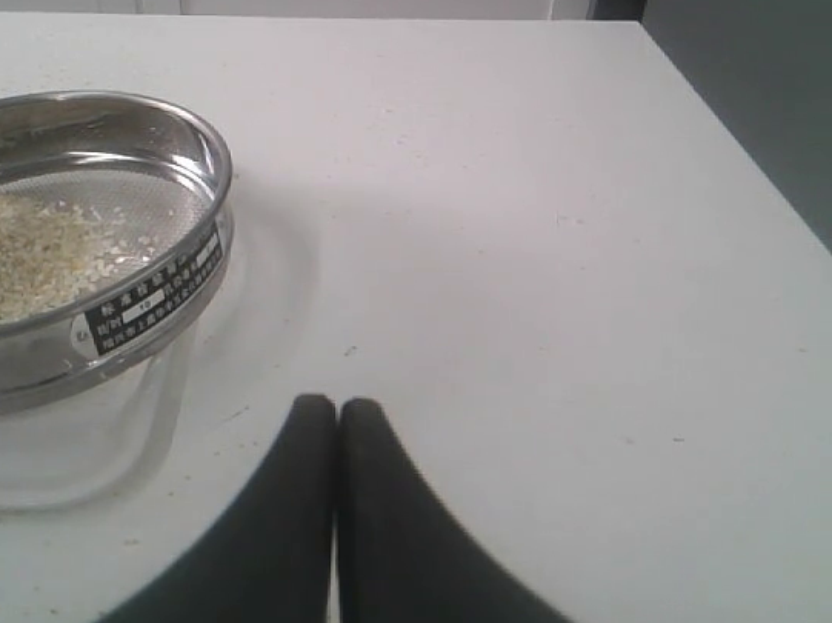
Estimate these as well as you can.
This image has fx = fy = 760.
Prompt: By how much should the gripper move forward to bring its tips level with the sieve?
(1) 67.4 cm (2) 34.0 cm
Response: (2) 34.0 cm

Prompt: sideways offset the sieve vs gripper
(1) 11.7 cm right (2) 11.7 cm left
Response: (2) 11.7 cm left

